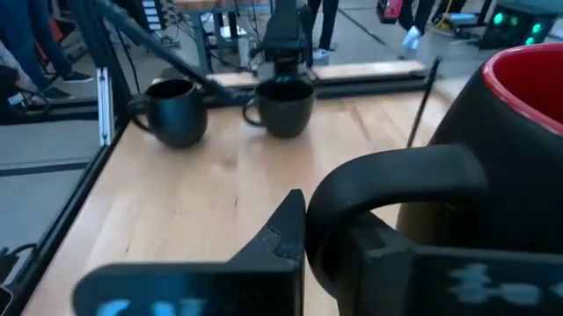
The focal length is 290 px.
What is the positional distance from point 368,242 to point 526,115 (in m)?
0.048

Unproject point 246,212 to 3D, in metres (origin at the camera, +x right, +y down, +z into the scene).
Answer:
(-0.048, 0.079, 0.409)

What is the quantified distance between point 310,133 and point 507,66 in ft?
1.519

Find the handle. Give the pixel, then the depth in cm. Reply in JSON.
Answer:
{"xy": [397, 175], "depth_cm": 7.7}

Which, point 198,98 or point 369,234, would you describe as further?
point 198,98

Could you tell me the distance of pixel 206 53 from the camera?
1901 mm

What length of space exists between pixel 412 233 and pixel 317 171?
36.8 cm

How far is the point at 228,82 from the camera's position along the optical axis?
739 mm

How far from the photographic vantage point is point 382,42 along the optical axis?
127.74 inches

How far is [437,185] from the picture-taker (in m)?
0.075

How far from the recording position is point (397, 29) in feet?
11.928

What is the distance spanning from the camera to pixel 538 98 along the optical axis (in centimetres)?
10.7

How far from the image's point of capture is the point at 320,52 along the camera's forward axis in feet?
9.803

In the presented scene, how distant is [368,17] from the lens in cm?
404.4

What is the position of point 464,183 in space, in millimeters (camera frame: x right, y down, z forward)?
(48, 7, 75)

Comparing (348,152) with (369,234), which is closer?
(369,234)

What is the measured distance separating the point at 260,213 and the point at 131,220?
0.182 metres

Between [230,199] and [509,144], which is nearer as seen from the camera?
[509,144]
